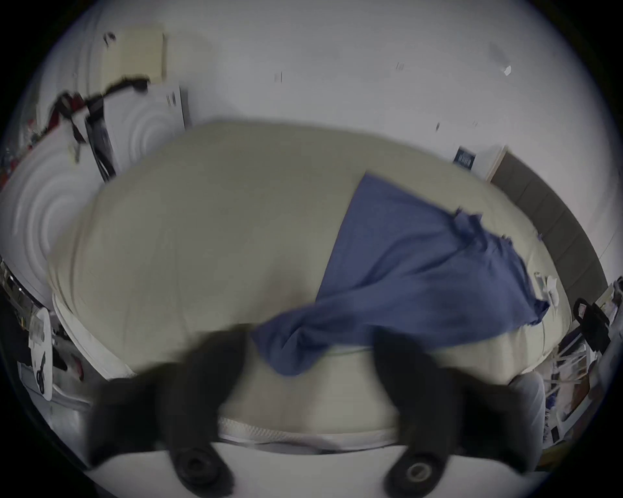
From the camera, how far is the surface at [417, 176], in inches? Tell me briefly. Depth: 19.9 inches.
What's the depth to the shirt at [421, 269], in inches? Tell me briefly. The depth is 10.0 inches.
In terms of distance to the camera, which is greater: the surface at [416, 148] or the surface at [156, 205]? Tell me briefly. I think the surface at [416, 148].
